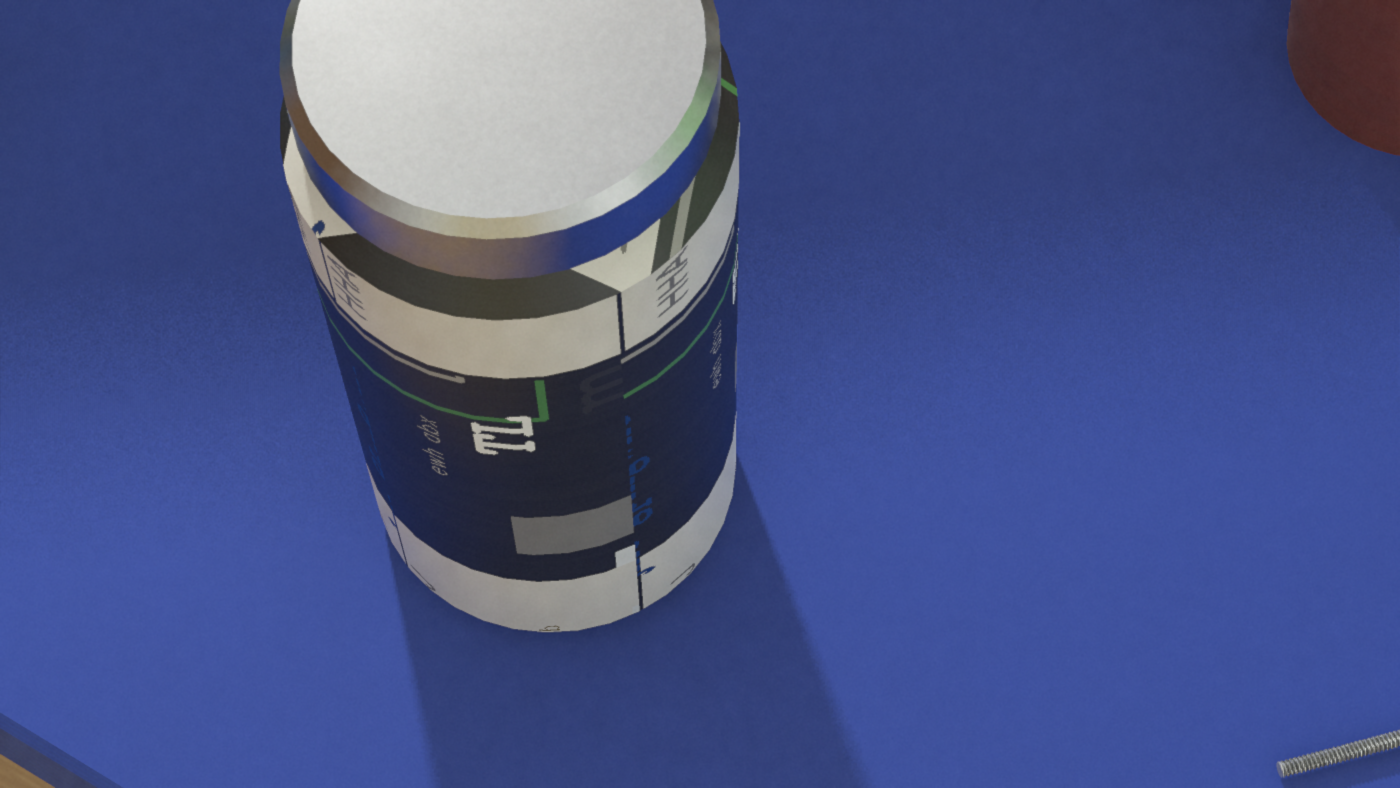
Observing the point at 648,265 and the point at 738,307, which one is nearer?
the point at 648,265

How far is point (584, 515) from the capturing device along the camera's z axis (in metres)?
0.434

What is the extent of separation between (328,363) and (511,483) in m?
0.098

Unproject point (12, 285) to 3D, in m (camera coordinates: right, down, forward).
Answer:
(-0.130, -0.020, 0.516)

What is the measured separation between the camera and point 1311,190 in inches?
20.57

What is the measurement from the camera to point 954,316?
51.1 centimetres

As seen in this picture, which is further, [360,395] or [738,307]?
[738,307]

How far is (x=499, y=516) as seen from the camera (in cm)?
43.3

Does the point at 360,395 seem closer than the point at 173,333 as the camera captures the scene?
Yes

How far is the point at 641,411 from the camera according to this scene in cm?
41.0

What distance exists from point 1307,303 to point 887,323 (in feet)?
0.259

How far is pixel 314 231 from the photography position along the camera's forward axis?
37.8cm

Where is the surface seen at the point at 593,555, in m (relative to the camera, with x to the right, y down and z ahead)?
(-0.018, 0.027, 0.450)

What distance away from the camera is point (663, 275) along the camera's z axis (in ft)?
1.241

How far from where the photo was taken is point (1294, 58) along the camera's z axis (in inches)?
20.85

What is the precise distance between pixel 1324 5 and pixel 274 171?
0.200m

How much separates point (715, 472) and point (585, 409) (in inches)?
2.50
